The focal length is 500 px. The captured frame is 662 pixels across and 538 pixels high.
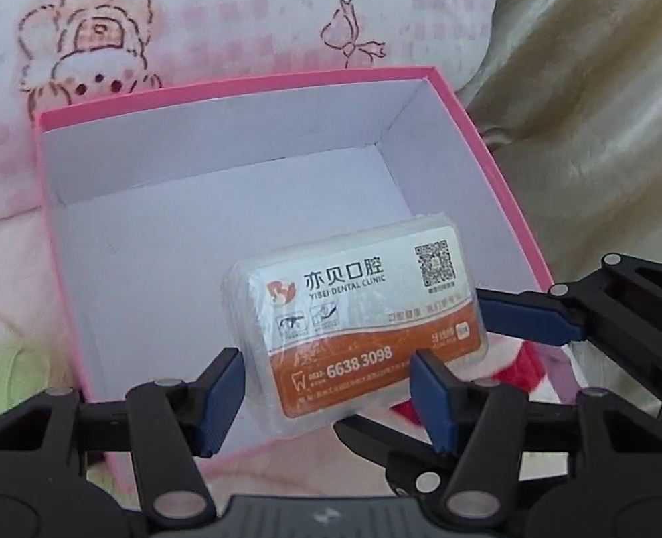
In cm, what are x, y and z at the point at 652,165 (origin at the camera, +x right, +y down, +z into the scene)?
(40.9, -12.6, 53.0)

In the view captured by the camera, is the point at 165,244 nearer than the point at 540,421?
No

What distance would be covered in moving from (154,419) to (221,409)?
0.104ft

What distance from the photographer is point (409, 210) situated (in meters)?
0.43

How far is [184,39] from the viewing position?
0.31 meters

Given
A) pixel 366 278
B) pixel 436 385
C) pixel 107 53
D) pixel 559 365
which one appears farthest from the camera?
pixel 559 365

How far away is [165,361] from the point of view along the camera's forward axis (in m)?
0.31

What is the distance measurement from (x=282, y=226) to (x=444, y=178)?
13.1 centimetres

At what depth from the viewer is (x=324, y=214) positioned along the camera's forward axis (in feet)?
1.29

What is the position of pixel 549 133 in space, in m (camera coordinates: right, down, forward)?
(0.319, -0.194, 0.663)

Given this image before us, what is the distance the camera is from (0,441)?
73 millimetres

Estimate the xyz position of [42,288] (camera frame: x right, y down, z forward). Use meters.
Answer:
(-0.192, 0.015, 0.295)

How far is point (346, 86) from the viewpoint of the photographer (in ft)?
1.09

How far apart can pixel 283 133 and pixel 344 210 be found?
81 mm

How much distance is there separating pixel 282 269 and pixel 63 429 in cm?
8.3

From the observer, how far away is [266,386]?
0.469ft

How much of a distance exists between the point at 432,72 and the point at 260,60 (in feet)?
0.43

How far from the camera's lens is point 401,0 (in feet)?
1.29

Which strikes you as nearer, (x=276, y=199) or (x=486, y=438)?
(x=486, y=438)

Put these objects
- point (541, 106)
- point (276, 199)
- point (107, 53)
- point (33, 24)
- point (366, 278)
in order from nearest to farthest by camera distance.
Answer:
point (366, 278), point (33, 24), point (107, 53), point (276, 199), point (541, 106)

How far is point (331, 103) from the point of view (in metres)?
0.35

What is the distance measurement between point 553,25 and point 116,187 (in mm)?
621

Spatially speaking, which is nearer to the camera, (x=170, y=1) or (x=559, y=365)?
(x=170, y=1)
